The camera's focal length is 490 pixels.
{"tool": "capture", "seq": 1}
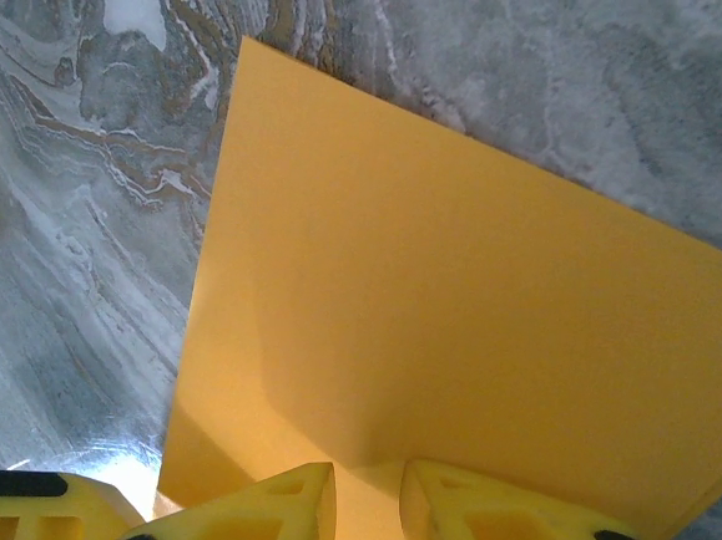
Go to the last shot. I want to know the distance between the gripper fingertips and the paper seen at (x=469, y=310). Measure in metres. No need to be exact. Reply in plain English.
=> The distance separating the paper seen at (x=469, y=310) from the fingertips is 0.04m.
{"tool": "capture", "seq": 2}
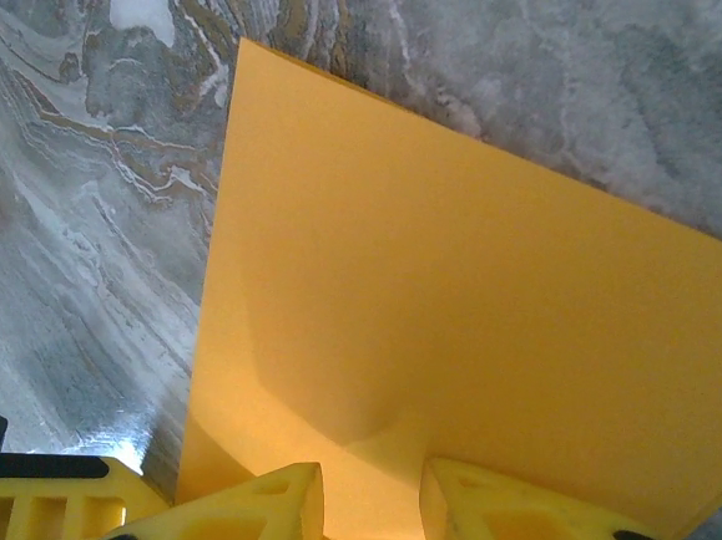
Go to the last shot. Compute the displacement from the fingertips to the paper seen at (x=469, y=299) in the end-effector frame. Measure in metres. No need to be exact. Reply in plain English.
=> For the tool tip to get to the paper seen at (x=469, y=299), move it 0.01m right, 0.04m up and 0.00m back.
